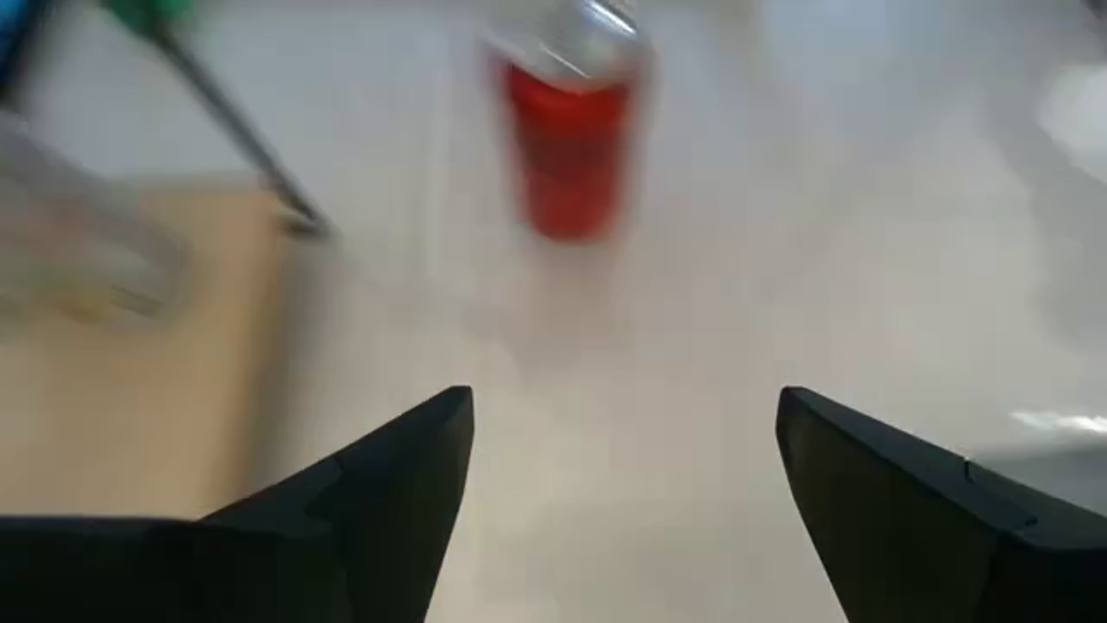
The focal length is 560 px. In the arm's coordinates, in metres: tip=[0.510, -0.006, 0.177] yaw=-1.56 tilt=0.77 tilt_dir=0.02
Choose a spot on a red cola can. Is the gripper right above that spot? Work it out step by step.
Red cola can: at (575, 70)
Going straight down, the gripper lands at: (586, 507)
Error right in the picture ≈ -0.004 m
Error up in the picture ≈ 0.145 m
Picture right, in the arm's axes = (cos(yaw), sin(yaw)) = (cos(-1.56), sin(-1.56)) = (0.011, -1.000)
Picture up, in the arm's axes = (-sin(yaw), cos(yaw)) = (1.000, 0.011)
Move = error right × picture right + error up × picture up = -0.004 × (0.011, -1.000) + 0.145 × (1.000, 0.011) = (0.145, 0.006) m
Goal = tip + move = (0.510, -0.006) + (0.145, 0.006) = (0.655, 0.000) m
Distance to move = √(0.145² + 0.006²) = 0.145 m
Lined up (within 0.02 m)? 0.145 ≥ 0.02, so no
